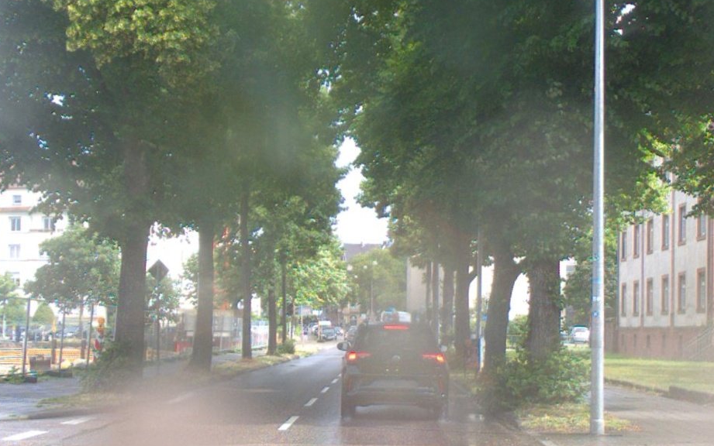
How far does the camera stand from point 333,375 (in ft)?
64.3

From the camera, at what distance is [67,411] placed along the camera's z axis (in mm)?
20972

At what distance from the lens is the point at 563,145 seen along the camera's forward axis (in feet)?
70.8

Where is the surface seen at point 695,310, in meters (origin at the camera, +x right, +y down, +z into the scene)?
(16.44, 4.06, 60.27)

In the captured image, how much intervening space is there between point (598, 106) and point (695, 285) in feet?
135

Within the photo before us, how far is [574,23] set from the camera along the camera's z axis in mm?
20489

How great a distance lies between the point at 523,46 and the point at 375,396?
6.07m

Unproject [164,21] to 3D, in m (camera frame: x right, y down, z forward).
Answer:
(-3.02, -3.03, 20.10)

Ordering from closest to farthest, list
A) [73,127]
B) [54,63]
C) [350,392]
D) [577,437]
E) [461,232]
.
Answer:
[577,437], [350,392], [54,63], [73,127], [461,232]

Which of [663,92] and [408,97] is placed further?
[408,97]

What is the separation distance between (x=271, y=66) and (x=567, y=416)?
1955 cm

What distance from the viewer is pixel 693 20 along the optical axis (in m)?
20.1

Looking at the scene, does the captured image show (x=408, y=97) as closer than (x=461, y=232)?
Yes

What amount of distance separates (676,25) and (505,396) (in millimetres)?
6593

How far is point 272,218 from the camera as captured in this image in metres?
62.4

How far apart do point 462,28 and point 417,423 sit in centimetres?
729

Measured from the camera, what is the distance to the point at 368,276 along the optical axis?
1970cm

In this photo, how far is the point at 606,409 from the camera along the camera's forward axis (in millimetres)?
20744

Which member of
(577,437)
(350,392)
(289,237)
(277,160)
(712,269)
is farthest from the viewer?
(289,237)

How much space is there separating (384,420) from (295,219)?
47313 millimetres

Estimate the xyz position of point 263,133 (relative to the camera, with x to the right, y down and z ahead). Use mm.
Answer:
(-2646, -2412, 36038)

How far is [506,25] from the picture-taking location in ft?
69.3
